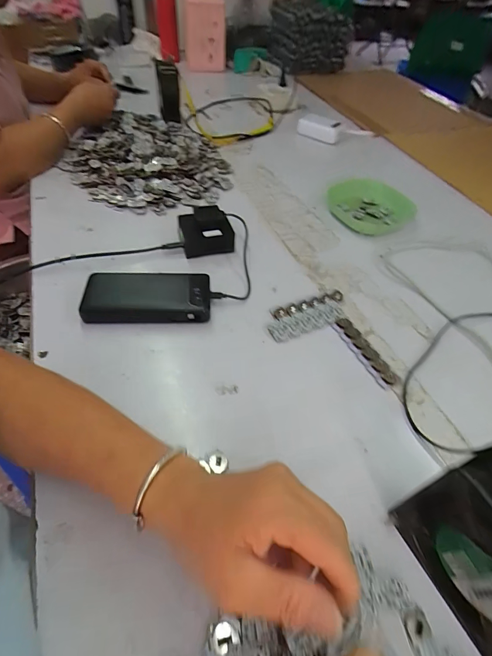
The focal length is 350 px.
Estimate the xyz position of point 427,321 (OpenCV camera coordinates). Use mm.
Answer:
(245, -8, 475)

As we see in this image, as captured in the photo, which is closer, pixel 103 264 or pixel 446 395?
pixel 446 395

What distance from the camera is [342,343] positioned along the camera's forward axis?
0.441 metres

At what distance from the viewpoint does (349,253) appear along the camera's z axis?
564 millimetres

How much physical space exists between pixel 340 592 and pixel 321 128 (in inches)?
37.42

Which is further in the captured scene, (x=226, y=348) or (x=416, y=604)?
(x=226, y=348)

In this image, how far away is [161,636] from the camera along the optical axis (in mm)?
252

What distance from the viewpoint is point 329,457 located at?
0.350 meters

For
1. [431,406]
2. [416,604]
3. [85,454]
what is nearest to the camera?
[85,454]

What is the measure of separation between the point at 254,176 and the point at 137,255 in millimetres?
338

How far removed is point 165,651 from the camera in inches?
9.67

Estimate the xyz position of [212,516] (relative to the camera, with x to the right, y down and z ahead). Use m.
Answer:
(-0.019, 0.107, 0.199)

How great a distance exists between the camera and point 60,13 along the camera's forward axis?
119.3 centimetres

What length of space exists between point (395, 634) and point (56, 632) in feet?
0.801

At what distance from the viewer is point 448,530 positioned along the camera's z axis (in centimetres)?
25.0

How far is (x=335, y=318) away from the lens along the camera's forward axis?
46.3cm

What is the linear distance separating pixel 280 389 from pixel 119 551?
0.210m

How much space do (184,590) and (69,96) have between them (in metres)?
0.967

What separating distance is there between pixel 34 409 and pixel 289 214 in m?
0.516

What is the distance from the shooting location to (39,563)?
0.274 metres

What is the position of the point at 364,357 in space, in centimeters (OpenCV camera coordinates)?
(14.4, 3.6, 42.7)

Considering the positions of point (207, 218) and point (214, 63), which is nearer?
point (207, 218)

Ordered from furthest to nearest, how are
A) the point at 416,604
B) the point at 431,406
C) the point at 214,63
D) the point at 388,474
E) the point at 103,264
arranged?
the point at 214,63, the point at 103,264, the point at 431,406, the point at 388,474, the point at 416,604
